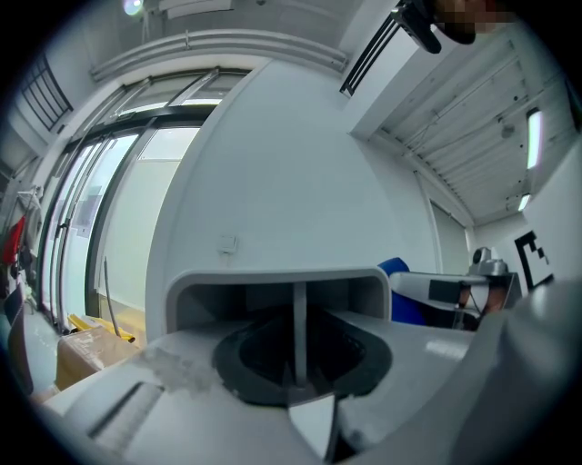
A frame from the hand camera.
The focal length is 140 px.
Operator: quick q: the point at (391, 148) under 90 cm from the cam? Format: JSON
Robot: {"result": false}
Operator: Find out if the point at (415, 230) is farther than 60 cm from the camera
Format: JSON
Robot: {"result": true}
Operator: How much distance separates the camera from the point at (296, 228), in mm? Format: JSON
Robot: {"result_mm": 680}
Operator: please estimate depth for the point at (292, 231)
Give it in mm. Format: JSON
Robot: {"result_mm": 671}
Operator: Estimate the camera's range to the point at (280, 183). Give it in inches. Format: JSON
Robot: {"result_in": 28.1}
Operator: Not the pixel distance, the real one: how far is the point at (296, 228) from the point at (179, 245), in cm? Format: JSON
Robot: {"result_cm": 55.4}
